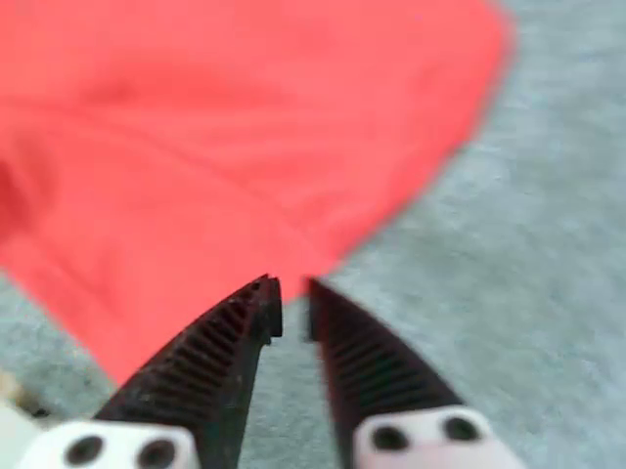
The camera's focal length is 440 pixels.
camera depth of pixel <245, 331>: 106 millimetres
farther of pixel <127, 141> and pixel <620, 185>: pixel <620, 185>
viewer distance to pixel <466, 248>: 211 millimetres
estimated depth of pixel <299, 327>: 218 millimetres
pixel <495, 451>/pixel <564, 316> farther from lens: pixel <564, 316>
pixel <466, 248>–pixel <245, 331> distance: 139 millimetres
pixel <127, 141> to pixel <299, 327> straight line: 115 millimetres
